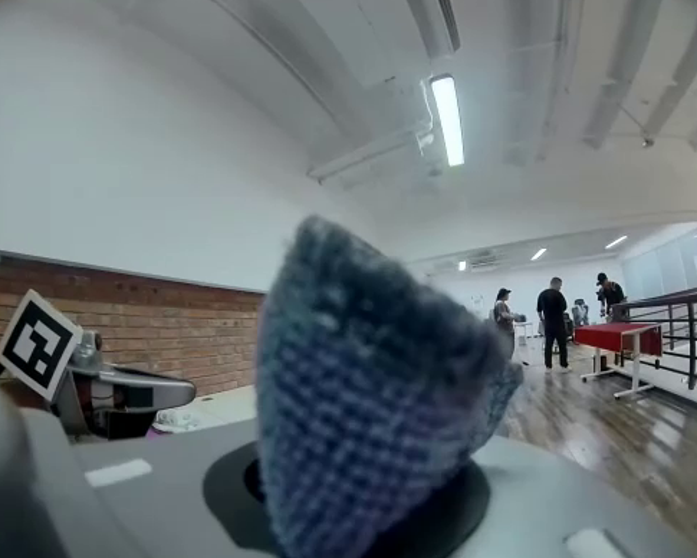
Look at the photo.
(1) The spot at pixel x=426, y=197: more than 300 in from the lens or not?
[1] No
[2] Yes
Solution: 1
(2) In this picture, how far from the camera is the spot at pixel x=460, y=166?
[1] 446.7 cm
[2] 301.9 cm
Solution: 2
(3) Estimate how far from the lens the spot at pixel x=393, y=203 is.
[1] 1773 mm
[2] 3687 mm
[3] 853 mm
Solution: 2
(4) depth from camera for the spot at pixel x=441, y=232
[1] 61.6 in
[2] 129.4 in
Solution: 2
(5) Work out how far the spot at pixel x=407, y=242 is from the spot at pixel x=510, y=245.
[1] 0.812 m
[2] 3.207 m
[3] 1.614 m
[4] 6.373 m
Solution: 3
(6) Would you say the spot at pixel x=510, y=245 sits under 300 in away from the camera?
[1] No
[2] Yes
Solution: 2
